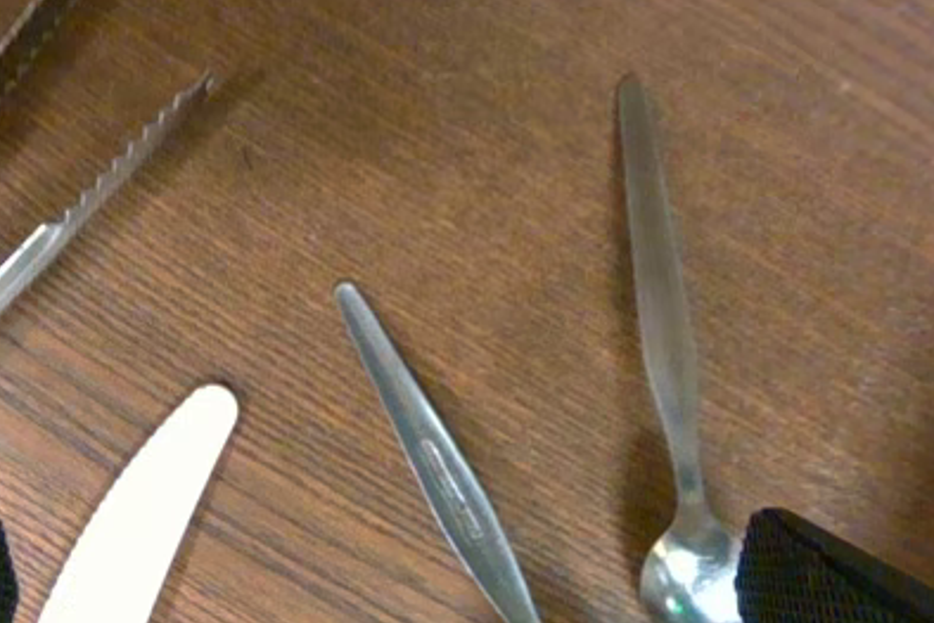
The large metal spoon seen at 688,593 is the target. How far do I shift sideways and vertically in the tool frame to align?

69 mm right / 64 mm down

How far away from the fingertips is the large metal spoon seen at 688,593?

approximately 107 mm

